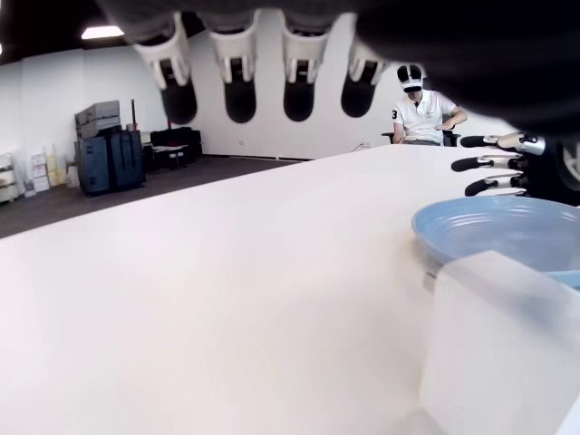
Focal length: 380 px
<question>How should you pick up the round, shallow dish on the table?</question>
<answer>Grip it gently by the rim and keep it level as you lift.</answer>
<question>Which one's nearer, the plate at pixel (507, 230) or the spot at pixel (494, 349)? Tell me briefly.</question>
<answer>The closer one is the spot at pixel (494, 349).</answer>
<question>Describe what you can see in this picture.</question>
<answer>Black-tipped robot fingers hang over a white table with a blue dish and a pale block-like object on it, while a person wearing a headset sits in the background.</answer>
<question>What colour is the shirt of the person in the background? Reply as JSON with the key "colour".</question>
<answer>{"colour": "white"}</answer>
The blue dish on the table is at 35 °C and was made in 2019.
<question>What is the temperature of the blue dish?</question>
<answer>The blue dish is at 35 °C.</answer>
